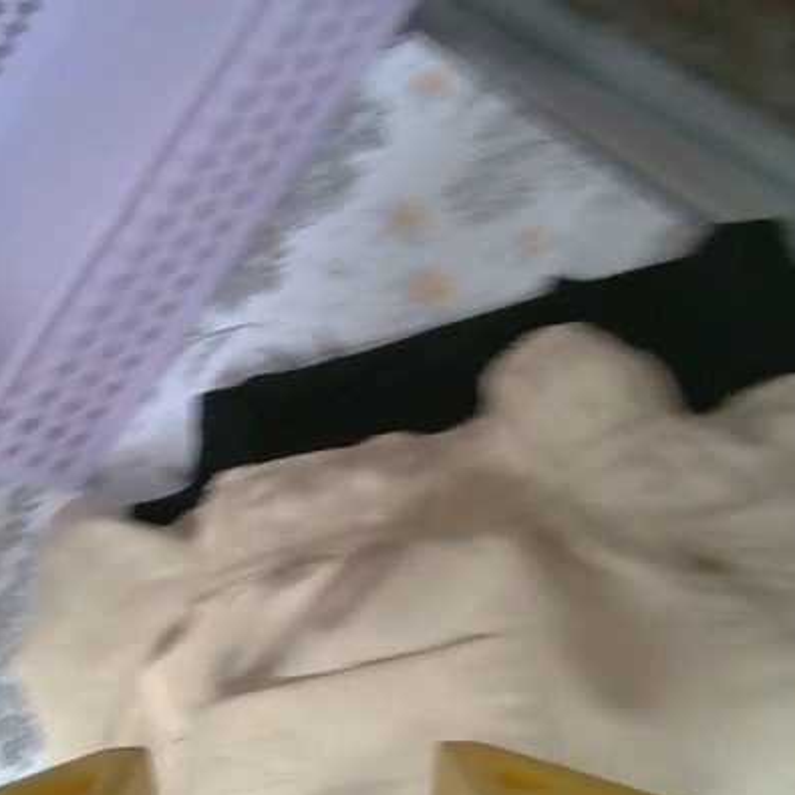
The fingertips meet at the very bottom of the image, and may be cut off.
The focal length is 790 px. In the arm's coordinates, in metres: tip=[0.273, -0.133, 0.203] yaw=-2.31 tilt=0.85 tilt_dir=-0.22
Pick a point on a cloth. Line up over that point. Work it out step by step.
Cloth: pixel (598, 578)
Spot straight below the gripper: (587, 727)
Offset right in the image ≈ 0.022 m
Offset up in the image ≈ 0.035 m
Image right, in the arm's axes = (cos(yaw), sin(yaw)) = (cos(-2.31), sin(-2.31)) = (-0.674, -0.739)
Image up, in the arm's axes = (-sin(yaw), cos(yaw)) = (0.739, -0.674)
Move = offset right × image right + offset up × image up = 0.022 × (-0.674, -0.739) + 0.035 × (0.739, -0.674) = (0.011, -0.040) m
New position = tip + move = (0.273, -0.133) + (0.011, -0.040) = (0.284, -0.173) m
Length of the move = √(0.011² + (-0.040)²) = 0.041 m
Lined up before moving (within 0.02 m)? 0.041 ≥ 0.02, so no
